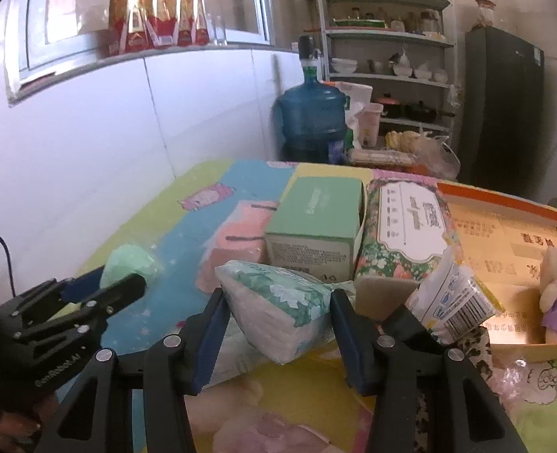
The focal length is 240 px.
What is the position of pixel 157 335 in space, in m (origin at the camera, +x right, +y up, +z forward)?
(-0.108, -0.095, 0.181)

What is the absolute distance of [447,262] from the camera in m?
0.10

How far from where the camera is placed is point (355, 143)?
118.0 centimetres

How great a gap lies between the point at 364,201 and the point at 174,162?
40.1 cm

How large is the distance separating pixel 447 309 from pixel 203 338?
4.56 inches

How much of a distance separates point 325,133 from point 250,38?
525 mm

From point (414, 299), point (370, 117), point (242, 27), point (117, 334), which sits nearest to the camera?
point (414, 299)

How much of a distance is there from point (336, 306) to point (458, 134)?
89.19 inches

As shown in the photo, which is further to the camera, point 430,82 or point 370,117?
point 430,82

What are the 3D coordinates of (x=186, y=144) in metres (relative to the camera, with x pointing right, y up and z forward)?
(-0.199, 0.179, 0.480)

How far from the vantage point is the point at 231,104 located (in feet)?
1.98

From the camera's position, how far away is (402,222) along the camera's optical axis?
0.17m

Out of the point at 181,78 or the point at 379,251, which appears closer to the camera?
the point at 379,251

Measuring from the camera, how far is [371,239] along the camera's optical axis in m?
0.17

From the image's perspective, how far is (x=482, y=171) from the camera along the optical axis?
1292 mm

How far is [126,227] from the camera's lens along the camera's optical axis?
33.7 centimetres

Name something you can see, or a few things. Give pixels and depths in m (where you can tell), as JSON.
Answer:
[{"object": "pink plush", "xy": [271, 446]}, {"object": "orange-rimmed tray", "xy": [522, 202]}, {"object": "barcoded white packet", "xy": [456, 300], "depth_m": 0.096}, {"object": "green box", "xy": [318, 213], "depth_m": 0.177}, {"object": "floral tissue pack", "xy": [404, 229], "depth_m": 0.163}, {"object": "pink sponge pack", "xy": [235, 237], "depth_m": 0.186}]

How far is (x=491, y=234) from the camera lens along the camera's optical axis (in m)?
0.21
